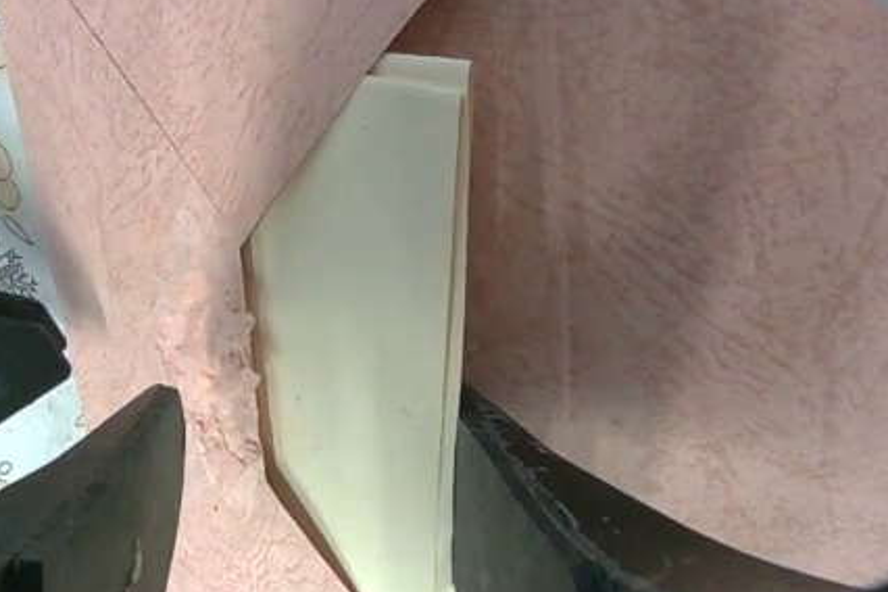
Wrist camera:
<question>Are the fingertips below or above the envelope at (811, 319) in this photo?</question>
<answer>Below.</answer>
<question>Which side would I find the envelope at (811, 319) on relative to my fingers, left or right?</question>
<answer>Right.</answer>
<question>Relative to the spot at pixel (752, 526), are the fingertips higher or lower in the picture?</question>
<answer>Higher.</answer>
